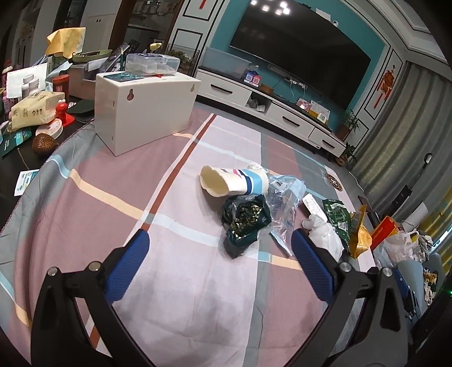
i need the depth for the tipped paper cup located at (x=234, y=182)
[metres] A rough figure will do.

Around 0.21 metres

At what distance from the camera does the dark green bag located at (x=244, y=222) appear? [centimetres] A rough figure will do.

Around 20 centimetres

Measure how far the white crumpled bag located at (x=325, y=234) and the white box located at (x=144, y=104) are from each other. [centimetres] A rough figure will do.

Around 33 centimetres

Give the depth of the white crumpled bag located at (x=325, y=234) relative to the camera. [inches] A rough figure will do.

Around 8 inches

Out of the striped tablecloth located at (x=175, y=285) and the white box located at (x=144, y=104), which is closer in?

The striped tablecloth

